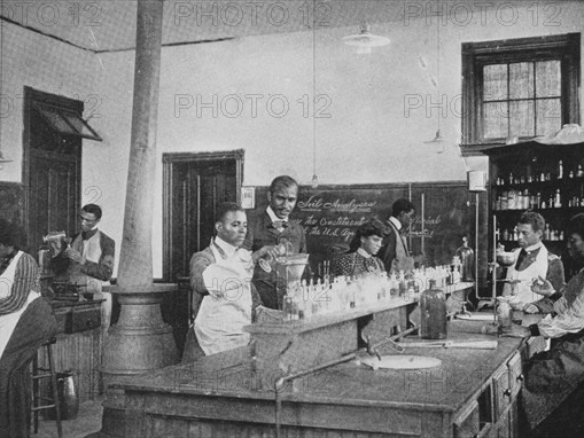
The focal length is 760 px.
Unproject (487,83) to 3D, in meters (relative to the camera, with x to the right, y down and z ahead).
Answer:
(2.14, -1.49, 8.41)

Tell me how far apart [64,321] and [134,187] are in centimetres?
141

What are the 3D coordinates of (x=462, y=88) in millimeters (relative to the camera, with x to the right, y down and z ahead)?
(1868, -1423, 8372)

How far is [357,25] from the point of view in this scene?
28.9 feet

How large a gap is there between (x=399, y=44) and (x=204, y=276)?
5150 mm

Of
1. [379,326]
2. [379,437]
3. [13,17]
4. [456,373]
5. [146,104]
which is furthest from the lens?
[13,17]

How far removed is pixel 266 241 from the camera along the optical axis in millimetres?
7010

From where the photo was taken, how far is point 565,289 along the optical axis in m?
4.99

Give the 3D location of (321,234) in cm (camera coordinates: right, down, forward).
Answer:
(35, 18, 895)

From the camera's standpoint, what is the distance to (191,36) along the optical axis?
31.0 feet

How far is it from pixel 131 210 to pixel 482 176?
12.1ft

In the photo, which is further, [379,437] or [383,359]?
[383,359]

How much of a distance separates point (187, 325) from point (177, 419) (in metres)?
6.62

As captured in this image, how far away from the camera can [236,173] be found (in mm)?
9371

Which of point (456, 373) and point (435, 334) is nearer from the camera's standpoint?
point (456, 373)

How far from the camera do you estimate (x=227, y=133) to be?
374 inches

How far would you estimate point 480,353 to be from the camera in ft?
12.8

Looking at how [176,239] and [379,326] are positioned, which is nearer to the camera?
[379,326]

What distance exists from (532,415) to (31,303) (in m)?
3.20

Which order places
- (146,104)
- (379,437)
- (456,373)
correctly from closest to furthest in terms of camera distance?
(379,437), (456,373), (146,104)

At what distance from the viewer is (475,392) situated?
3.03 m

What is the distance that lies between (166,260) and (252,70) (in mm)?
2634

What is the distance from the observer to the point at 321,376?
10.6 ft
